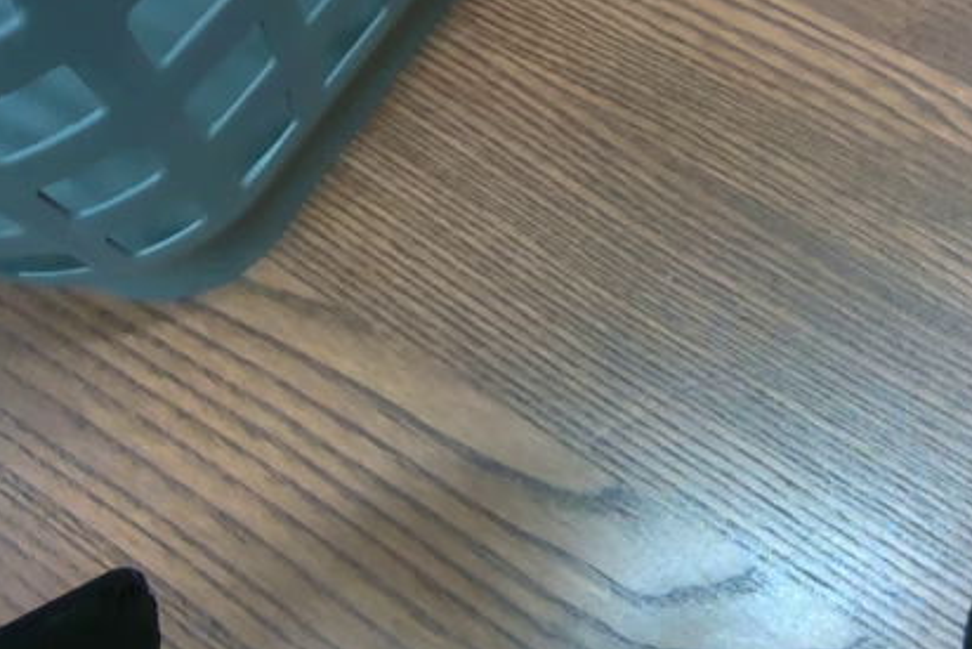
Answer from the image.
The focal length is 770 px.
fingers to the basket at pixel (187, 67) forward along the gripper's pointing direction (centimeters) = 6.2
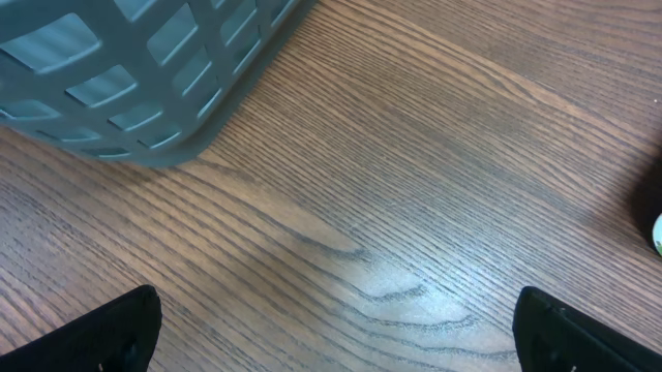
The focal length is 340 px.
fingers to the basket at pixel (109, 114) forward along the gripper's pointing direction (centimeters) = 5.2
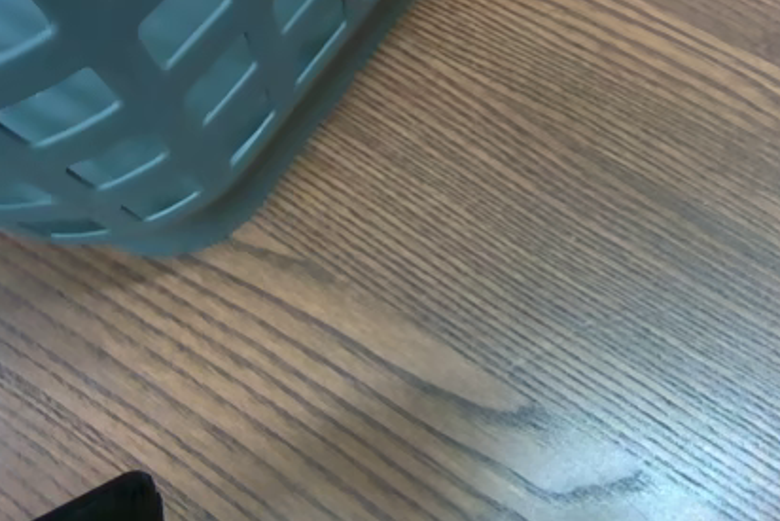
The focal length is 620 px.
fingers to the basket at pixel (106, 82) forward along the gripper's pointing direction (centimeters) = 4.7
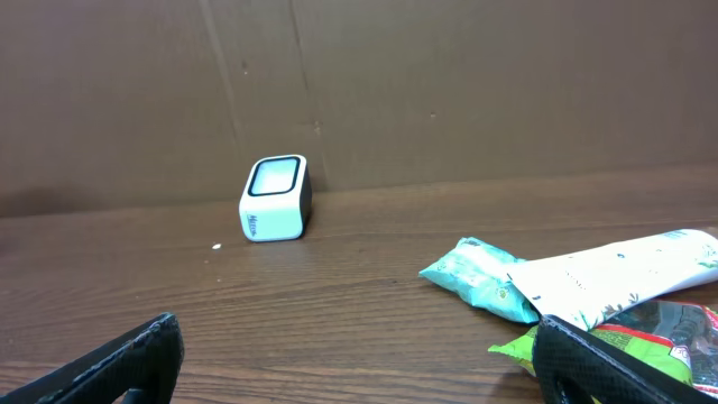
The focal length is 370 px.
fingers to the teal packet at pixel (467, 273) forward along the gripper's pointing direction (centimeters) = 21.8
